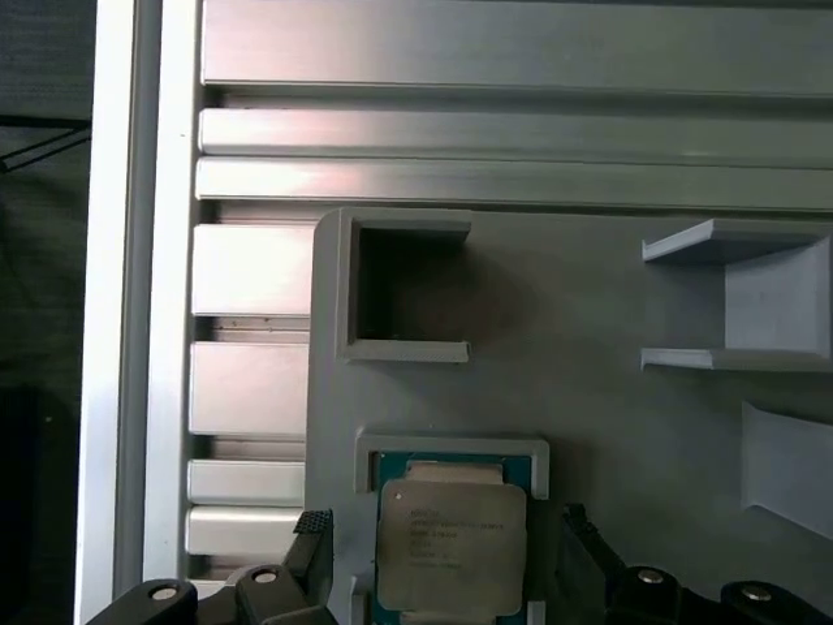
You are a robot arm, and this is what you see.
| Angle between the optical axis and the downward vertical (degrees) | 2° |
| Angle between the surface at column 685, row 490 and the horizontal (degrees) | 1° |
